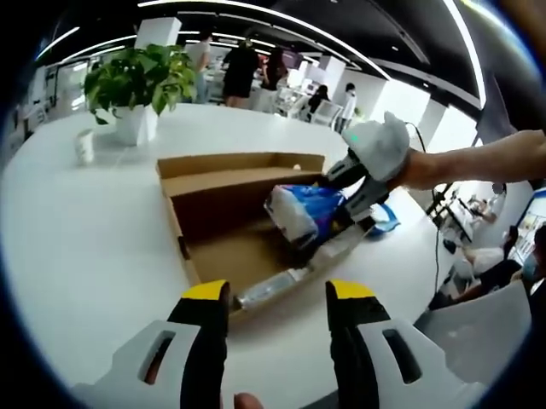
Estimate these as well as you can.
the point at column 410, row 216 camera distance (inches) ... 22.8
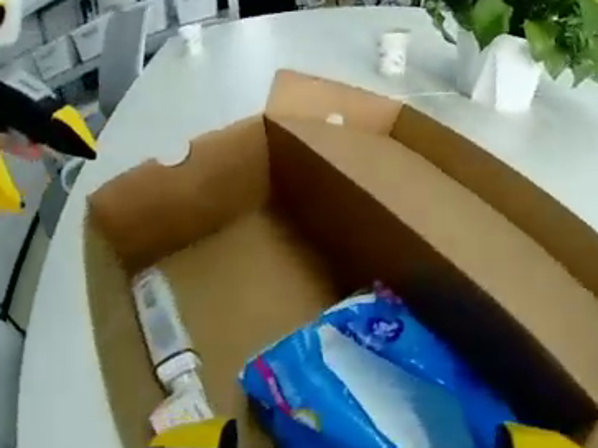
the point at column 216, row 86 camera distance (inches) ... 23.4
